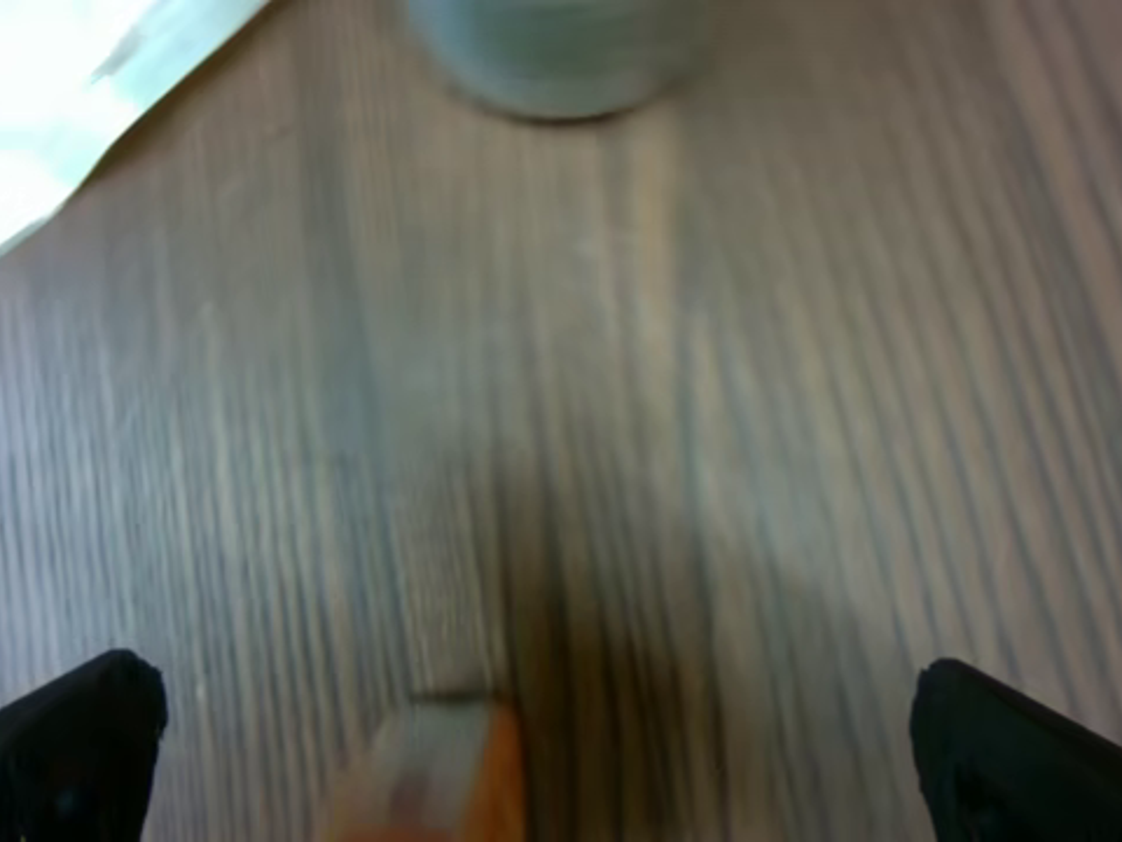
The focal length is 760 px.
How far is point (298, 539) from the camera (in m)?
0.160
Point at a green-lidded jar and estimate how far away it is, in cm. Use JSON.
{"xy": [555, 59], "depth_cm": 13.4}
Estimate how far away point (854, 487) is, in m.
0.162
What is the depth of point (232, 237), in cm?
16.4
